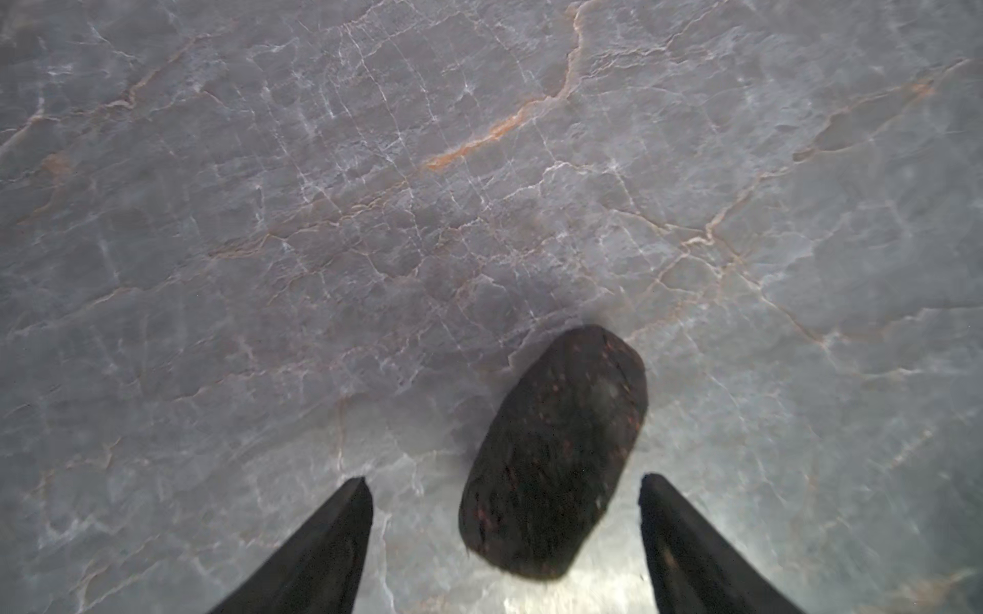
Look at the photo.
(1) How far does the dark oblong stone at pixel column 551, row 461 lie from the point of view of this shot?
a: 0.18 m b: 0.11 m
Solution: b
